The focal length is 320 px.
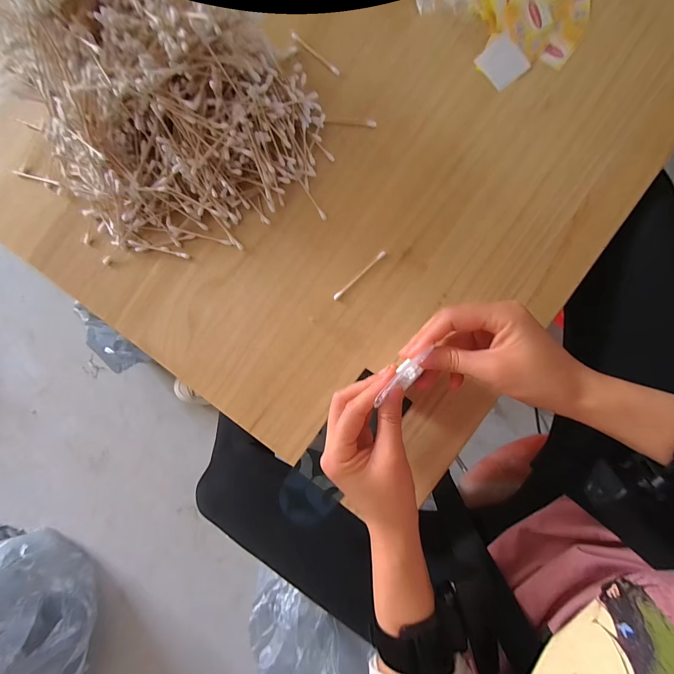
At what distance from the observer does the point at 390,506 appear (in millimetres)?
241

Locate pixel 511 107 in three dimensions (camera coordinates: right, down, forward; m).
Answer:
(0.176, -0.230, 0.312)

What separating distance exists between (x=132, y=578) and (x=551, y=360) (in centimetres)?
116.8

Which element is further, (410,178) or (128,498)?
(128,498)

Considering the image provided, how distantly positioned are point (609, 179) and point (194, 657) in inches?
54.90

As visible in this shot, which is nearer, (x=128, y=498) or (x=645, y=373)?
(x=645, y=373)

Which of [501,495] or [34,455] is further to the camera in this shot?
[34,455]

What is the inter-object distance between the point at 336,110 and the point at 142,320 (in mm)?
316

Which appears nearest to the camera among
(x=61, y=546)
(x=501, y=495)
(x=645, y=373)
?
(x=645, y=373)

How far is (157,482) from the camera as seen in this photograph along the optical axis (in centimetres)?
91.2

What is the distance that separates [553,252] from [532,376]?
0.159 meters

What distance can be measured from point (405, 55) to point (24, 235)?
1.578ft

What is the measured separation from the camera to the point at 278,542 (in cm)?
40.3

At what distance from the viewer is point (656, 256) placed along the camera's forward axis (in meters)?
0.295

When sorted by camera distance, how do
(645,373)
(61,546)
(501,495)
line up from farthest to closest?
(61,546), (501,495), (645,373)

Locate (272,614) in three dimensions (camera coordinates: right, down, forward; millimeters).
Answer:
(-121, 524, 624)

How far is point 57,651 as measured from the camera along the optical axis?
856 mm

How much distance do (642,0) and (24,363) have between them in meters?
1.463

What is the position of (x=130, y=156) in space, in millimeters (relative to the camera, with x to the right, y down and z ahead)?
(-221, -195, 347)

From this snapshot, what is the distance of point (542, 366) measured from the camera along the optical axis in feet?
0.728

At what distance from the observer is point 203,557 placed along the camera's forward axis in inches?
35.47

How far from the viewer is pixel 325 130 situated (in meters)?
0.338

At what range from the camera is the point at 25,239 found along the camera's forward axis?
0.389 m
